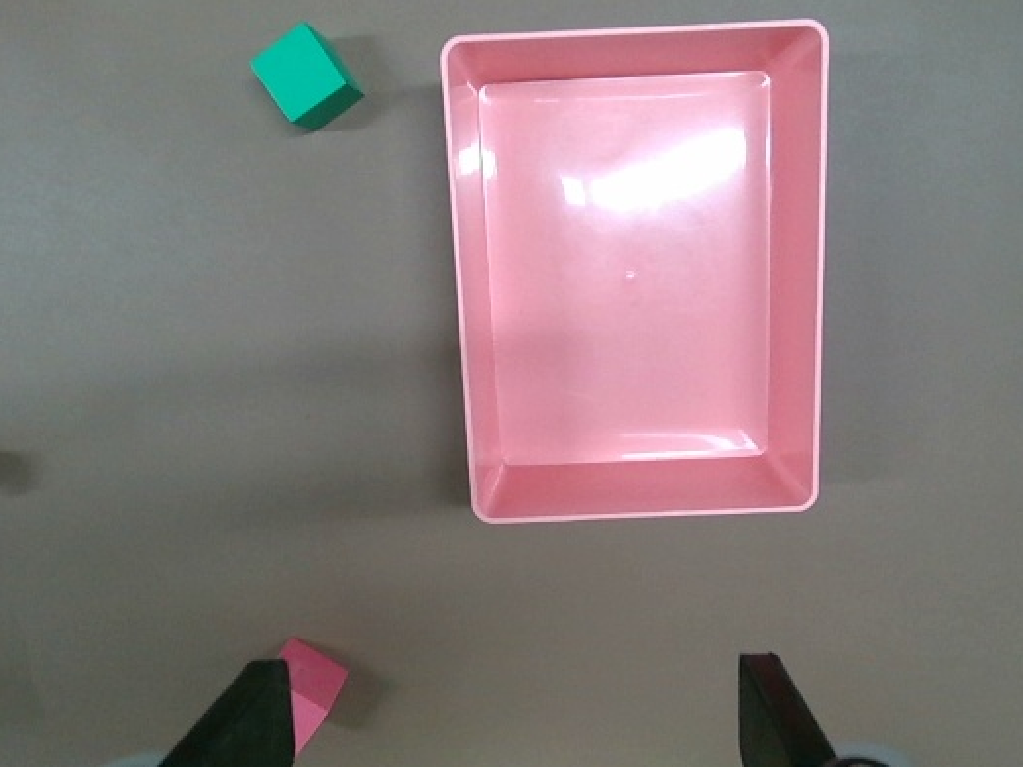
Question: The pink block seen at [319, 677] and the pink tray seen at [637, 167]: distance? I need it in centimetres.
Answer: 49.4 cm.

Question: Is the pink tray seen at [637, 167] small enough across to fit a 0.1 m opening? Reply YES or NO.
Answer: NO.

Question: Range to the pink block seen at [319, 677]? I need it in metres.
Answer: 0.642 m.

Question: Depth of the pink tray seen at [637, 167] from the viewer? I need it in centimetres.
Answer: 57.5 cm.

